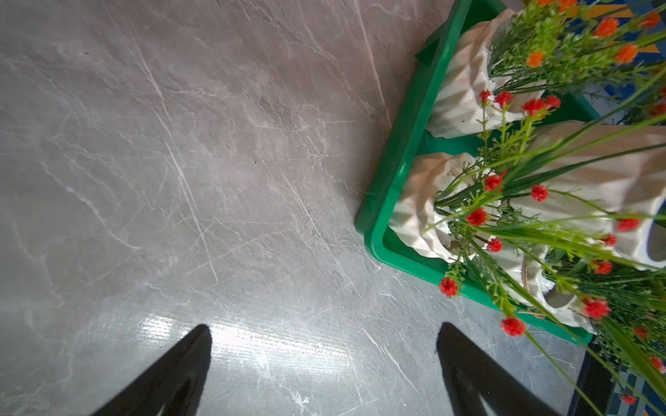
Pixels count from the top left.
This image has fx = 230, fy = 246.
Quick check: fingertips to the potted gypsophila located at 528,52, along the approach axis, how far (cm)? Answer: about 10.8 cm
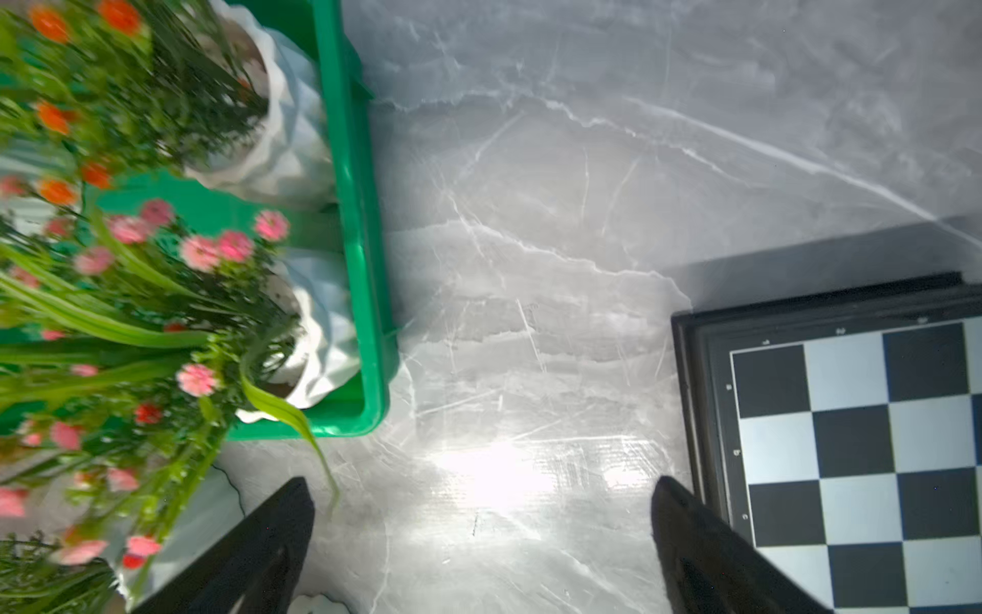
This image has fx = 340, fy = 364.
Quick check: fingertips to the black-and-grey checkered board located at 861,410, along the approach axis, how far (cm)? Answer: about 7.7 cm
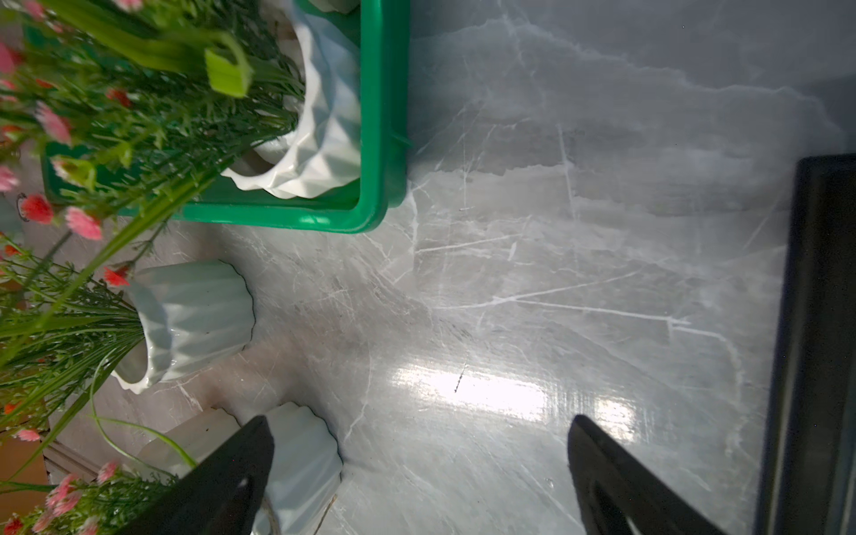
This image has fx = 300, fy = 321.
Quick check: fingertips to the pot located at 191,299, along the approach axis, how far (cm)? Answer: about 13.9 cm
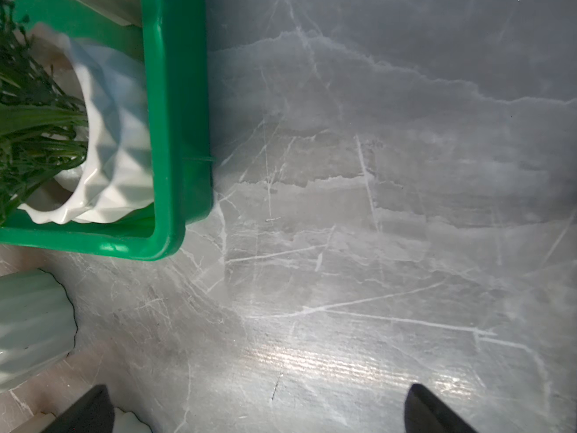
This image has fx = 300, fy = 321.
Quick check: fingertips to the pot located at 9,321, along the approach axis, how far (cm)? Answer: about 11.8 cm
